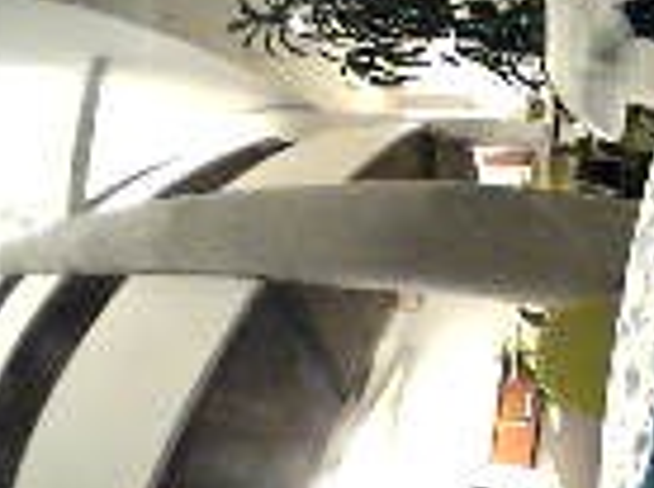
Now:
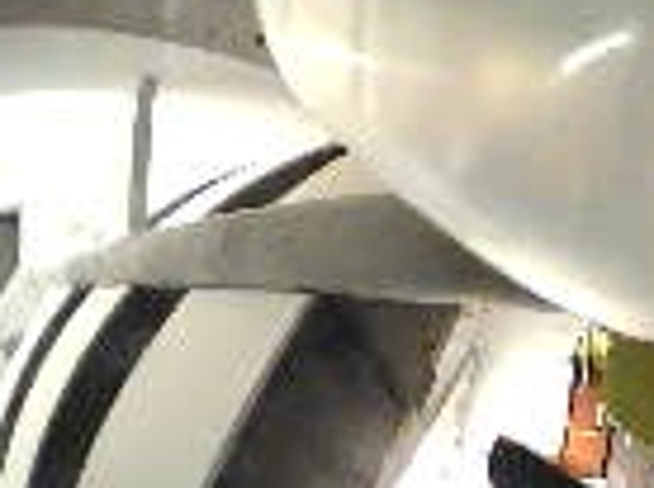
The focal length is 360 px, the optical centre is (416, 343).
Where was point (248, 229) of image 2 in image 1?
[200, 214]
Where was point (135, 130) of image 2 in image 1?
[81, 111]
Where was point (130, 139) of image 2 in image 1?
[75, 121]
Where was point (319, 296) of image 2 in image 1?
[270, 282]
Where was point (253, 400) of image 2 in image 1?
[202, 385]
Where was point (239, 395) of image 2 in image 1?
[187, 380]
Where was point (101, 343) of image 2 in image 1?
[32, 335]
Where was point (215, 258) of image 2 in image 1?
[163, 243]
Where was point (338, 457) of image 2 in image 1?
[282, 447]
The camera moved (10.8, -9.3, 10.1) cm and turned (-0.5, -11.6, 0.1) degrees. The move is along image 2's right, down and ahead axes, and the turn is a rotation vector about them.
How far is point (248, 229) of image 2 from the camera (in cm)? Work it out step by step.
In image 1: (200, 214)
Lens distortion: too large to triangulate
Depth ≈ 208.7 cm
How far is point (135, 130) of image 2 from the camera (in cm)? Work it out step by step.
In image 1: (81, 111)
Lens distortion: too large to triangulate
Depth ≈ 277.8 cm
